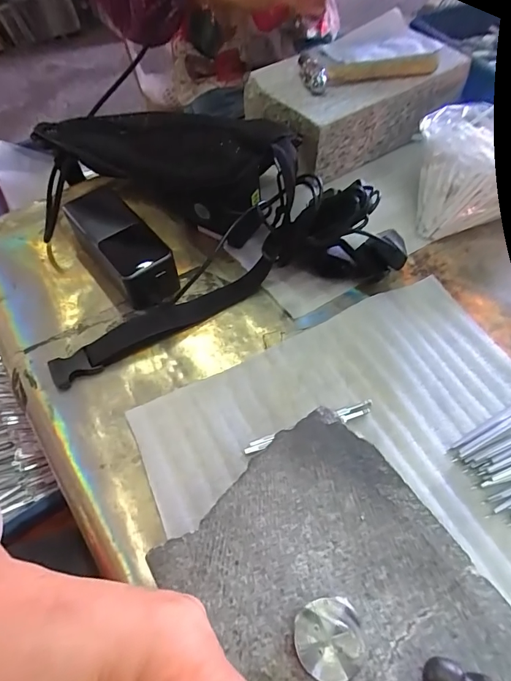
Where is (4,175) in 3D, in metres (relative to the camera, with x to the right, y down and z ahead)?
(-0.556, -0.366, 0.920)

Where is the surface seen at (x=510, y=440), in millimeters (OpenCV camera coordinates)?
(195, 77, 318)

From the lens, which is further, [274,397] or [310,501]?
[274,397]

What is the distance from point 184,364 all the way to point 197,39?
591 mm

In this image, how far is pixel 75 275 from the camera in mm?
434

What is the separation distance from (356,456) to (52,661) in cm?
19.2

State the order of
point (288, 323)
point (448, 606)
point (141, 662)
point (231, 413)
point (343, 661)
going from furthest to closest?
point (288, 323) → point (231, 413) → point (448, 606) → point (343, 661) → point (141, 662)

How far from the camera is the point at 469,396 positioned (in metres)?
0.35

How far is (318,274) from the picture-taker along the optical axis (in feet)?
1.38

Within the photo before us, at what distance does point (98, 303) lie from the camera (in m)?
0.41

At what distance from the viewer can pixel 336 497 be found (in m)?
0.25

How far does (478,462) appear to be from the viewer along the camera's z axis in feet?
1.02

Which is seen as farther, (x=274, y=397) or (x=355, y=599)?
(x=274, y=397)

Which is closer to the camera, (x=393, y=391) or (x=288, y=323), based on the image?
(x=393, y=391)

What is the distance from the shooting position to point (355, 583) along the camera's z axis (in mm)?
226

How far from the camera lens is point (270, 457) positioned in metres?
0.26

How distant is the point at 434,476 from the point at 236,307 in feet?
0.73

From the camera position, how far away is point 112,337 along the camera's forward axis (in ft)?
1.21

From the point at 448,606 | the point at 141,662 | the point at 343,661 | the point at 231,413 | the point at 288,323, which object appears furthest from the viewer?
the point at 288,323

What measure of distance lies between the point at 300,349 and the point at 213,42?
58.3 centimetres

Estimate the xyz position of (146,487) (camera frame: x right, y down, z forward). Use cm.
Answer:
(-8.2, 11.0, 31.3)

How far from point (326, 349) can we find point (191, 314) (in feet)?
0.43

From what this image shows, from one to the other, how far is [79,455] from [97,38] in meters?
2.46
